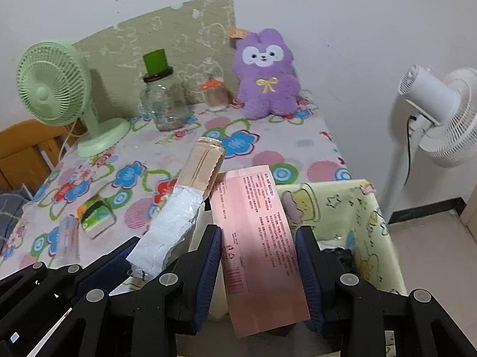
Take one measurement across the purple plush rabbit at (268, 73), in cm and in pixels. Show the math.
Physical span ≈ 12.3 cm
Opposite edges: (238, 78), (293, 69)
Span in the image = √((293 - 238)² + (78 - 69)²) = 56 px
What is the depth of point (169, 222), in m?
0.12
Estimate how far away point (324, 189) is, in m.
0.21
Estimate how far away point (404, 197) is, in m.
0.98
